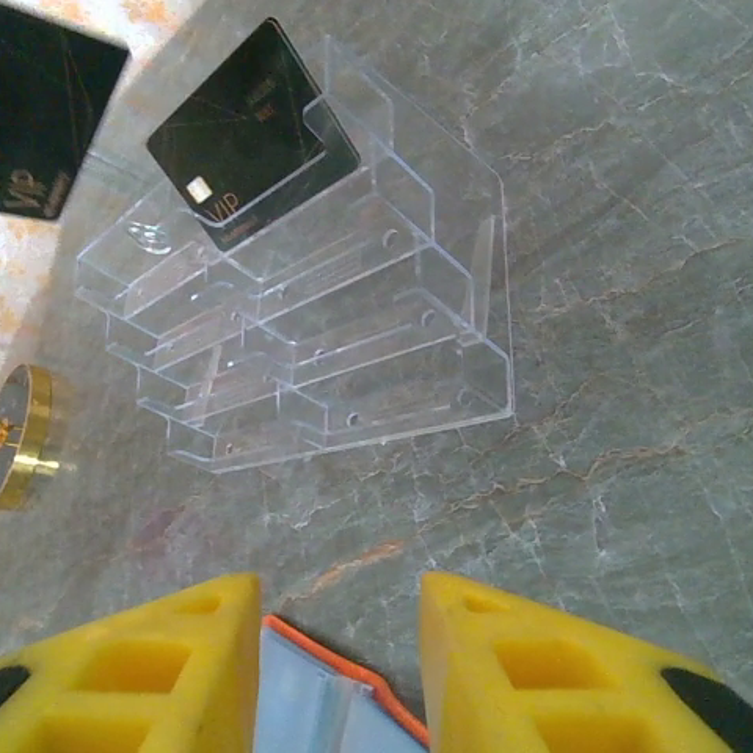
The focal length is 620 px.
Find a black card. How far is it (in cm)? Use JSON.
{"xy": [8, 87], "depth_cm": 16.6}
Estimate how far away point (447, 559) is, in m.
0.225
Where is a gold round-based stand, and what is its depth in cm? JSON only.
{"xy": [11, 466], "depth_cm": 58.6}
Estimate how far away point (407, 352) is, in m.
0.265
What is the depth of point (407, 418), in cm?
25.6
